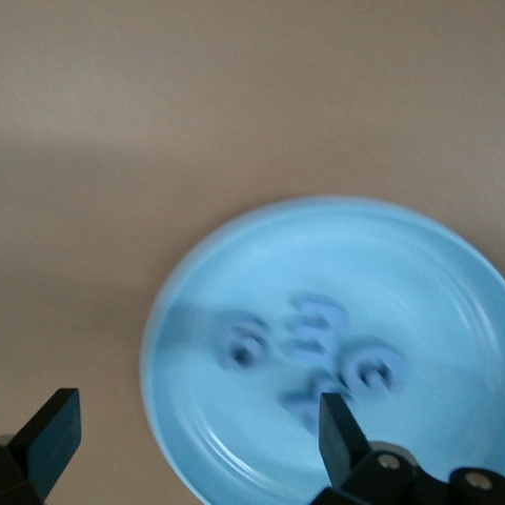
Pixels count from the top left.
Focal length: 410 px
> How much should the claw move across and up or down to aim at the blue plate at pixel x=475, y=316?
right by 5.8 inches, up by 1.0 inches
> If we only count the gripper's forward direction, how far is the blue plate at pixel x=475, y=316 from the fingertips?
2.4 inches
